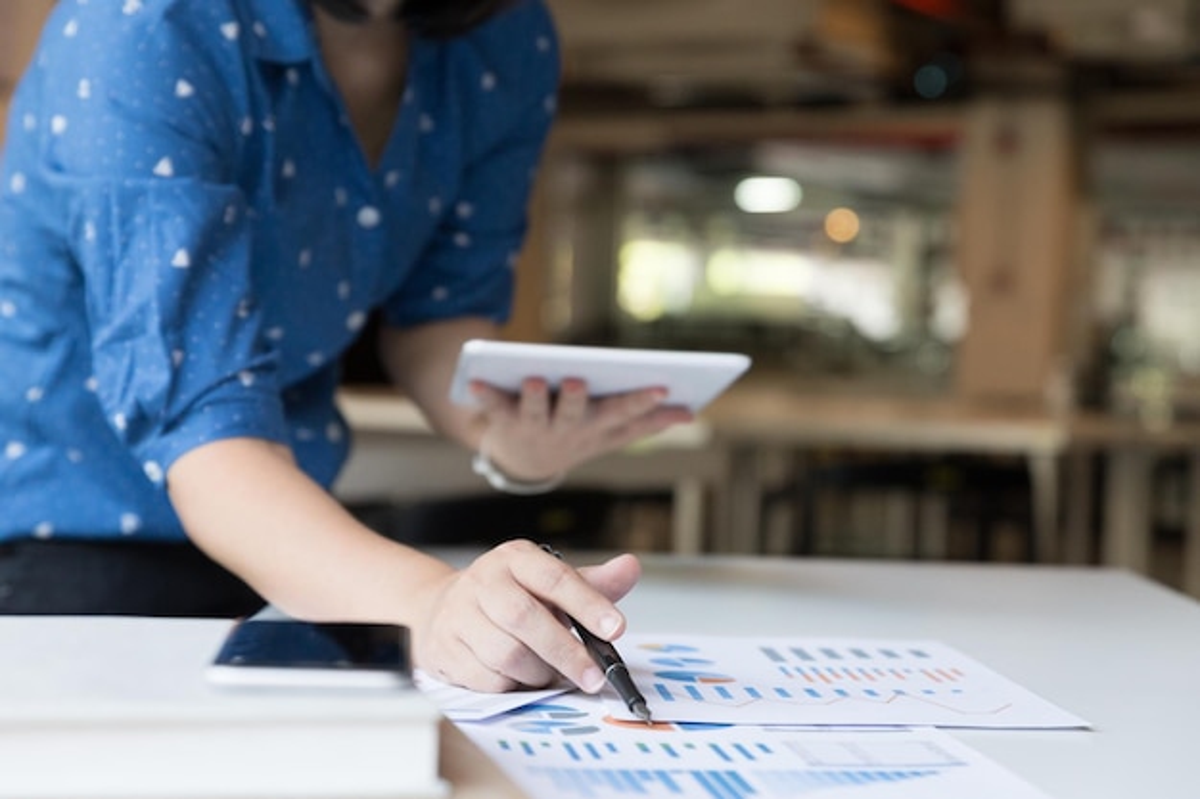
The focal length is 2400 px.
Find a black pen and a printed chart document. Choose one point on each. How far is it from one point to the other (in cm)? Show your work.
Black pen: at (610, 663), depth: about 132.2 cm
Printed chart document: at (829, 684), depth: about 140.3 cm
Offset in the image plane: about 13.0 cm
Depth offset = 140.3 - 132.2 = 8.1 cm
Straight-line distance = sqrt(offset in the image plane^2 + depth offset^2) = sqrt(13.0^2 + 8.1^2) = 15.3 cm
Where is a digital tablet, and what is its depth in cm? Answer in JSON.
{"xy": [597, 370], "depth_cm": 171.7}
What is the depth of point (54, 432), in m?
1.676
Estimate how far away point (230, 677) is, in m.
1.094
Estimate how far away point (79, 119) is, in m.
1.534
